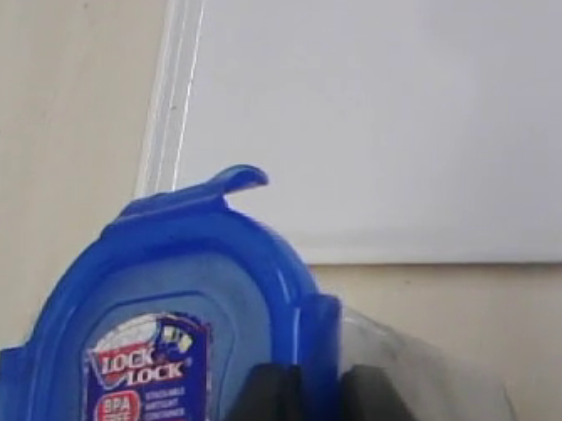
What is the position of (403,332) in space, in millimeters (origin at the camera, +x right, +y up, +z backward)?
(49, -49, -327)

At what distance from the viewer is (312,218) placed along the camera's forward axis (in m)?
0.371

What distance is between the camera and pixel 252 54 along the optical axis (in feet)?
1.382

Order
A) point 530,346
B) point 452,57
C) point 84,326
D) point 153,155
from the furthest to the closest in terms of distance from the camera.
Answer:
point 153,155 → point 452,57 → point 530,346 → point 84,326

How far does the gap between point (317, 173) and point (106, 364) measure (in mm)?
218

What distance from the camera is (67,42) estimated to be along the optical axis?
0.515m

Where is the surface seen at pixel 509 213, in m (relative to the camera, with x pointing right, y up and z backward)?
(0.089, -0.001, -0.317)

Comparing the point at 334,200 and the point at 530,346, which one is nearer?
the point at 530,346

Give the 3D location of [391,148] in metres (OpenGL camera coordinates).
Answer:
(0.048, 0.027, -0.357)

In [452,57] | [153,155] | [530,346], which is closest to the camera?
[530,346]

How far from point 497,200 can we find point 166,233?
18.9cm

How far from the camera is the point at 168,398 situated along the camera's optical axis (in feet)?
0.513

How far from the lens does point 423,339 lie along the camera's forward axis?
324 mm

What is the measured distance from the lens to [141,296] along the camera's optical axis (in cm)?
16.9

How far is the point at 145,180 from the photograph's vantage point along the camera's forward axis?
432mm

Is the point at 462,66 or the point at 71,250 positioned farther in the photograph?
the point at 71,250

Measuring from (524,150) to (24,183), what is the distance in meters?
0.305

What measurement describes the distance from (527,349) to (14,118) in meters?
0.357

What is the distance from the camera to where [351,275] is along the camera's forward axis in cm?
35.2

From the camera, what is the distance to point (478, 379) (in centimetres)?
30.0

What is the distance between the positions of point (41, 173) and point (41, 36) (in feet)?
0.311

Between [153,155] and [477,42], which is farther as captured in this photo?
[153,155]

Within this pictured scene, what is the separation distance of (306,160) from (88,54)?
0.605 ft
